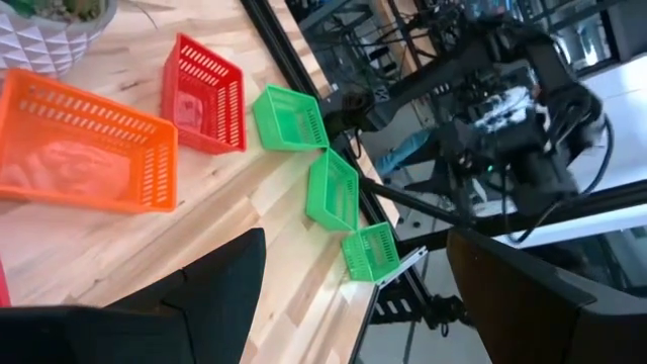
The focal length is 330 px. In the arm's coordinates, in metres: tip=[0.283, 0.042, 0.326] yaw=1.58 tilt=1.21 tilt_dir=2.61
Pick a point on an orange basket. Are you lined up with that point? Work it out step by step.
Orange basket: pixel (88, 151)
Spot straight below the gripper: (19, 337)
Gap right in the picture ≈ -0.018 m (as if seen from straight overhead; perspective puts the point's pixel right of the landing spot)
Gap up in the picture ≈ 0.187 m
Picture right, in the arm's axes = (cos(yaw), sin(yaw)) = (cos(1.58), sin(1.58)) = (-0.009, 1.000)
Picture up, in the arm's axes = (-sin(yaw), cos(yaw)) = (-1.000, -0.009)
Move = gap right × picture right + gap up × picture up = -0.018 × (-0.009, 1.000) + 0.187 × (-1.000, -0.009) = (-0.187, -0.020) m
Goal = tip + move = (0.283, 0.042) + (-0.187, -0.020) = (0.096, 0.022) m
Distance to move = √((-0.187)² + (-0.020)²) = 0.188 m
Lined up (within 0.02 m)? 0.188 ≥ 0.02, so no
